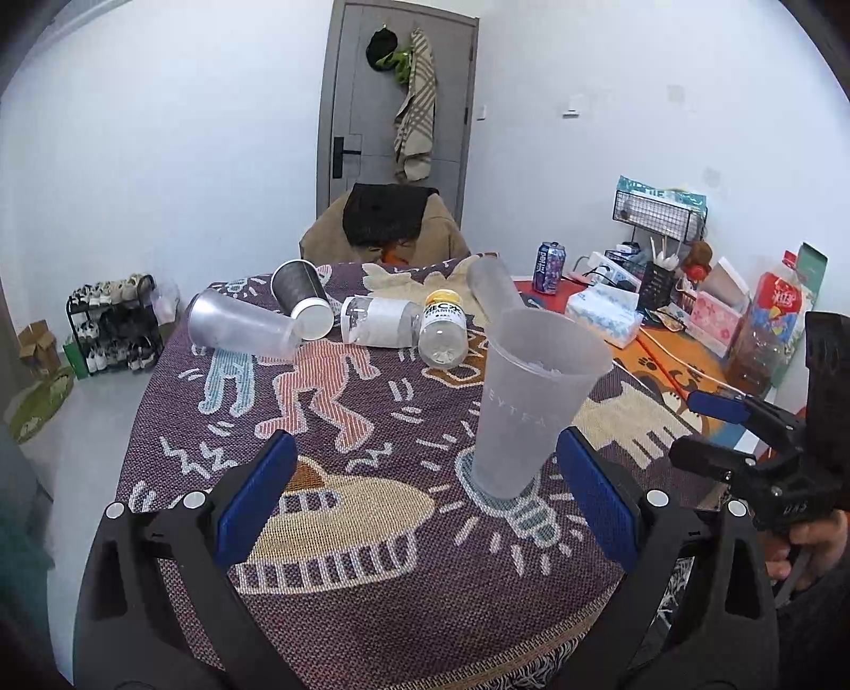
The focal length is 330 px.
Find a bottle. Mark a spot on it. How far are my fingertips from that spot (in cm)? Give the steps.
Where the fingertips would meet: pixel (424, 425), depth ≈ 13.1 cm
Bottle: pixel (444, 346), depth ≈ 39.9 cm
Ahead = object depth - fingertip depth = 39.9 - 13.1 = 26.8 cm
Right of the fingertips ≈ 2.4 cm
Down from the fingertips ≈ -2.8 cm
Total distance = √(ahead² + right² + down²) = √(26.8² + 2.4² + (-2.8)²) = 27.1 cm
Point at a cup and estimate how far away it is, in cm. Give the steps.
Location: (488, 276)
Edge pixels: (473, 296), (510, 277)
Size in the image = √((510 - 473)² + (296 - 277)²) = 42 px
Physical size ≈ 7.5 cm
Distance from the camera = focal length · physical size / size in the image = 330 · 7.5 / 42 = 58.9 cm
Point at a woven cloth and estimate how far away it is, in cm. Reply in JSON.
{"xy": [385, 574], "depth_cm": 19.0}
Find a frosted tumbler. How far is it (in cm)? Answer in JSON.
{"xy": [222, 322], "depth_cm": 36.9}
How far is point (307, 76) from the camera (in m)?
1.20
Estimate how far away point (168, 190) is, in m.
1.19
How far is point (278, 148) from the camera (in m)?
1.36
